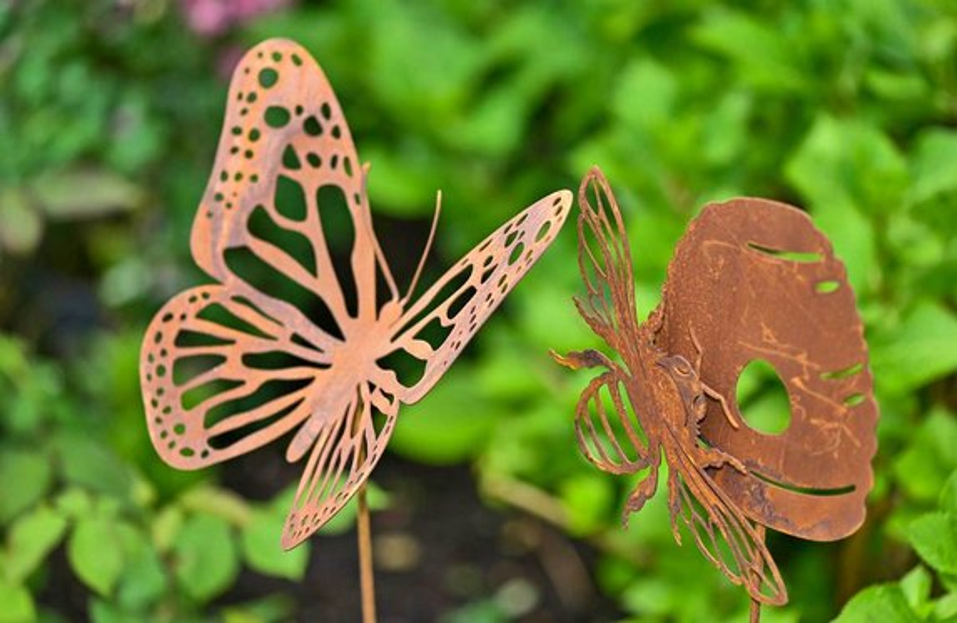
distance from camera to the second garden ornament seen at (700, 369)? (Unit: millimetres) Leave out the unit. 666
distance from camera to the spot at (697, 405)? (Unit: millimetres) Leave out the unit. 657
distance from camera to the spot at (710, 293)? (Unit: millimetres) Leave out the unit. 660
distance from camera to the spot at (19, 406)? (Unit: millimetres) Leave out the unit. 939
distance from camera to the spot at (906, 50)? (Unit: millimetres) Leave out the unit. 905
